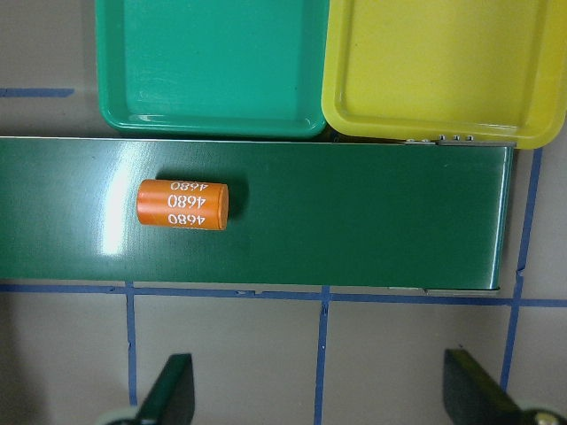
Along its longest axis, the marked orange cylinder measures 0.086 m.
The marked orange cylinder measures 0.044 m across.
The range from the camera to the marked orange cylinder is 0.393 m.
